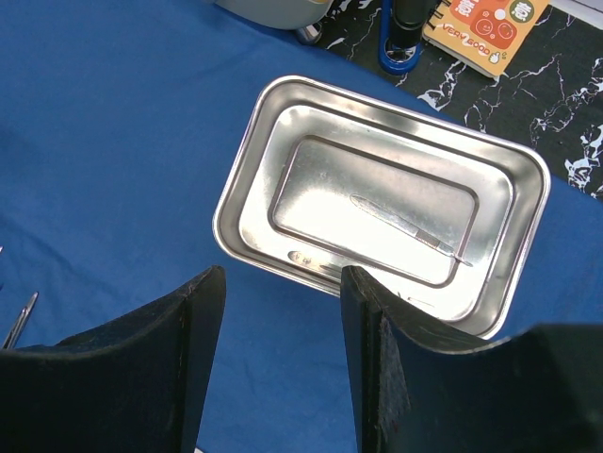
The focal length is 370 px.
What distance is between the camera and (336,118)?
34.2 cm

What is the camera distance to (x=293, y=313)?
1.095 ft

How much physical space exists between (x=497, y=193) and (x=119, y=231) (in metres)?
0.351

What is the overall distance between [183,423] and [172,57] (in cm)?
36.0

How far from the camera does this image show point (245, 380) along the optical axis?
33.3cm

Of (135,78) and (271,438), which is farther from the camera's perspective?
(135,78)

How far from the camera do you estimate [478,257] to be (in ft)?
1.056

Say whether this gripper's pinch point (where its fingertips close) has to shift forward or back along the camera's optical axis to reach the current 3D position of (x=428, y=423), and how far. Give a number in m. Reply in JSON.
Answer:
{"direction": "back", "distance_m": 0.089}

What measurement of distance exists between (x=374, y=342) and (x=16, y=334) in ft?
1.349

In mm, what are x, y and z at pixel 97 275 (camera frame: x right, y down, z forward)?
(-197, 43, 355)

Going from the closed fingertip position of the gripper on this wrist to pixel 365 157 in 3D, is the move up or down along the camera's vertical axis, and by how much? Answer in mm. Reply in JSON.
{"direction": "up", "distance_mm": 83}

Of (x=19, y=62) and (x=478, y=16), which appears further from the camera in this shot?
(x=19, y=62)

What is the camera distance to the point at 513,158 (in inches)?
11.61

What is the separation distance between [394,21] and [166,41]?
0.721 ft

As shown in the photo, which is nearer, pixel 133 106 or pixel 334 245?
pixel 334 245

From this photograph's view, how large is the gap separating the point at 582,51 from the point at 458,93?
0.372ft

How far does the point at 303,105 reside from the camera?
0.340m

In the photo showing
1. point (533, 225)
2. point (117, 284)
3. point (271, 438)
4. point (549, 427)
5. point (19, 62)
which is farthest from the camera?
point (19, 62)

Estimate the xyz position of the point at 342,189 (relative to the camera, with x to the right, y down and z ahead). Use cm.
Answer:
(3.7, -3.7, 33.8)

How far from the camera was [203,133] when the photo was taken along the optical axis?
13.93 inches

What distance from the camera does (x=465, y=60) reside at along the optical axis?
333mm

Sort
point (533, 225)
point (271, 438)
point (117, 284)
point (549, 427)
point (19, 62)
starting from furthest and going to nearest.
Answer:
point (19, 62), point (117, 284), point (271, 438), point (533, 225), point (549, 427)

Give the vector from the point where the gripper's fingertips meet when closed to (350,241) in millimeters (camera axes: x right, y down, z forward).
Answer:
(51, -7, 185)

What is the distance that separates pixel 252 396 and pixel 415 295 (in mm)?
170

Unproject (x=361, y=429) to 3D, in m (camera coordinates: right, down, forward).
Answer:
(0.017, 0.057, 0.106)

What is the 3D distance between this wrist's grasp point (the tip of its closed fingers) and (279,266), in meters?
0.187

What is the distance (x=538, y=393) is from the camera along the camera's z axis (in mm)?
36
